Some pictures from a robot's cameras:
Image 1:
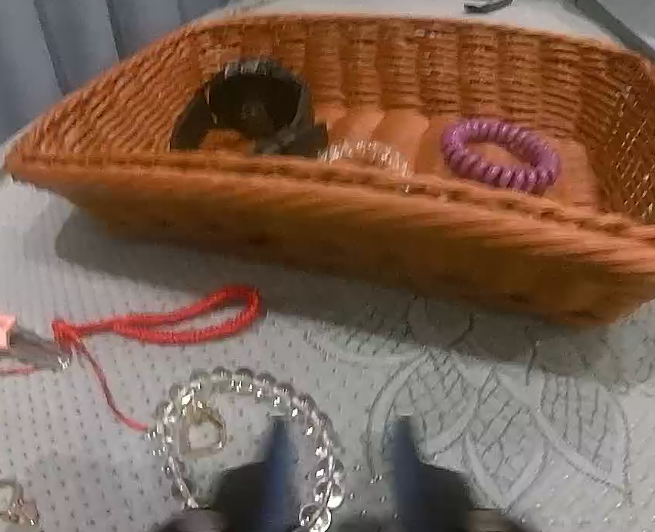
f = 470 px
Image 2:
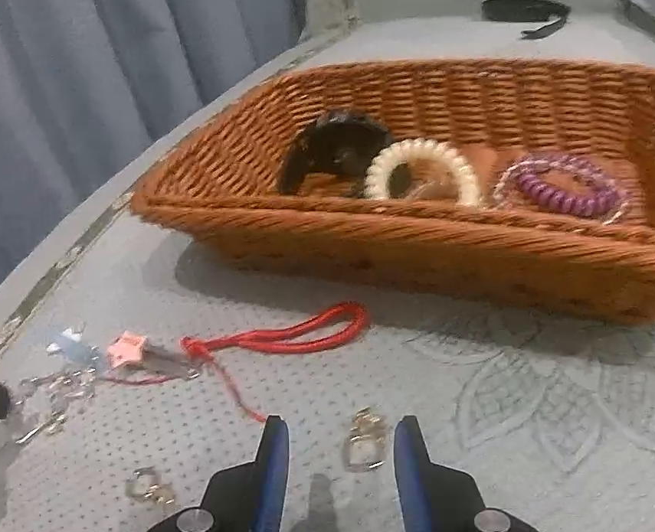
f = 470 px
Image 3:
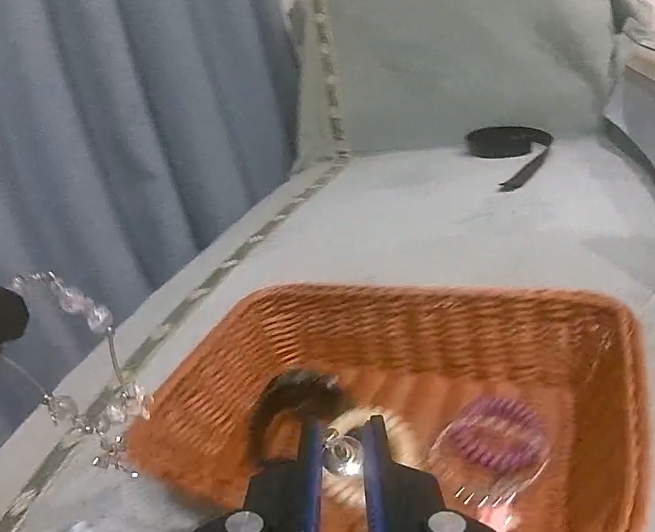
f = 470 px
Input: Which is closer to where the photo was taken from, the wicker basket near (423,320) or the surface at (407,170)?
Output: The wicker basket near (423,320).
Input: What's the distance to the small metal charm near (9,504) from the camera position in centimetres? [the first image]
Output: About 11.8 centimetres.
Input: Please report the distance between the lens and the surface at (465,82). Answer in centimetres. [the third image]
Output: About 98.5 centimetres.
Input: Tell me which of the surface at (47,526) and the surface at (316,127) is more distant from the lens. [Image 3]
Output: The surface at (316,127).
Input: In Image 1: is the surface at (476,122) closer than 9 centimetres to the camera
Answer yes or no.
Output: No.
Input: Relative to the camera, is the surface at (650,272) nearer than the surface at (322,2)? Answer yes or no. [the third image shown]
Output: Yes.
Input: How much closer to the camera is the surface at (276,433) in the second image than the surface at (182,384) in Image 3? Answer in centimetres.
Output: 19.9 centimetres.
